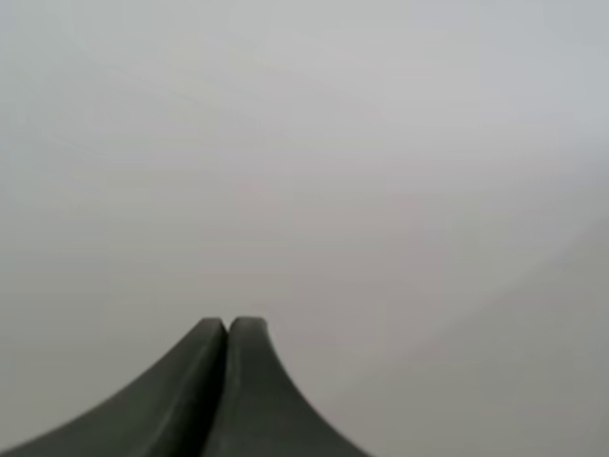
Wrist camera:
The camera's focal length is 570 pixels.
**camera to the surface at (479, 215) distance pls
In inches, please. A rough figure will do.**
22 inches.

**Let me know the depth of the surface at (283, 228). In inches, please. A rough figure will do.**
23 inches.

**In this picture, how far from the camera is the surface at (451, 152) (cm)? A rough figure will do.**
57 centimetres.

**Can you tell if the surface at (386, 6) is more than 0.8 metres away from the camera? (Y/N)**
N.

